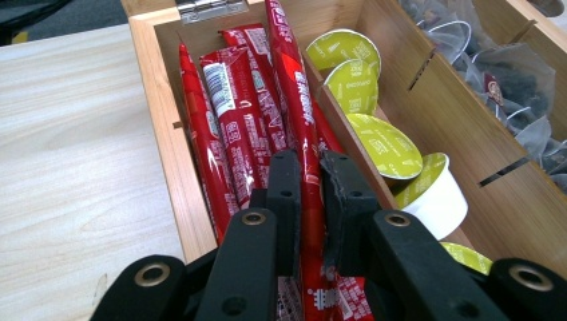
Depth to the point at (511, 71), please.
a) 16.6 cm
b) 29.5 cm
a)
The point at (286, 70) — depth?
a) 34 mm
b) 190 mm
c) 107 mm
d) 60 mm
c)
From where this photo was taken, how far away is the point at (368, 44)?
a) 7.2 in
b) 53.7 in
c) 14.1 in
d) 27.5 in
a)
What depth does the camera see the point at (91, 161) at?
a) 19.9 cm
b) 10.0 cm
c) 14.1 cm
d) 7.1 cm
a)
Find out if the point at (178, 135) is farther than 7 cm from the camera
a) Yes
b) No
a)
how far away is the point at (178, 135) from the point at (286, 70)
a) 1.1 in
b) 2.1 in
b)
